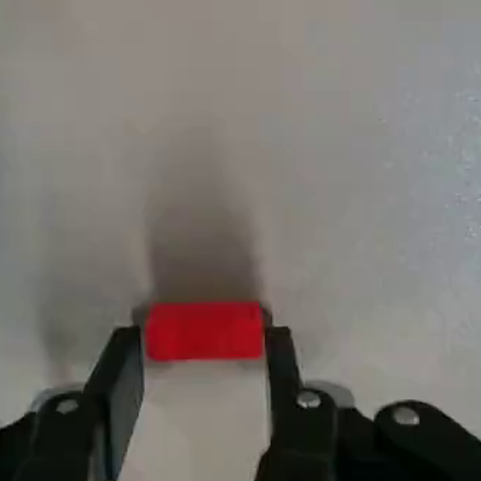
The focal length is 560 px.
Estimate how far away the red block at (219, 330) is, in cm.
14.8
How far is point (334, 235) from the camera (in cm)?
15.7
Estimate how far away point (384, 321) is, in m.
0.162
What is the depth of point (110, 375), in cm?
12.2
